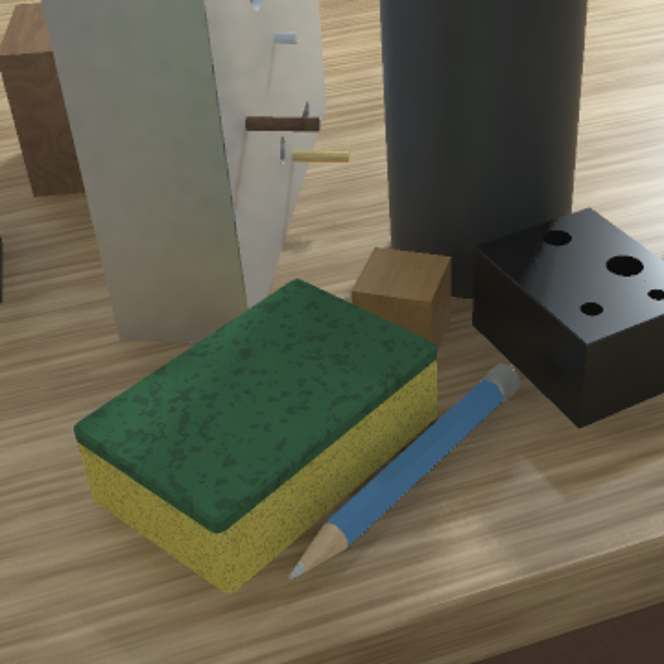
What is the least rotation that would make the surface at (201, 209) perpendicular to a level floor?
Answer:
roughly 0 degrees
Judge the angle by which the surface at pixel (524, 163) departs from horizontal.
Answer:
roughly 90 degrees
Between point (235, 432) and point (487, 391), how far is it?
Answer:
roughly 3 in
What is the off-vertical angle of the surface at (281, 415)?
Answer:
roughly 90 degrees
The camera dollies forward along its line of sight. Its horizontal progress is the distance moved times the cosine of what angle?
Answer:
roughly 37 degrees
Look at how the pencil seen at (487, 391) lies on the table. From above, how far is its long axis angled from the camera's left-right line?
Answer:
roughly 49 degrees
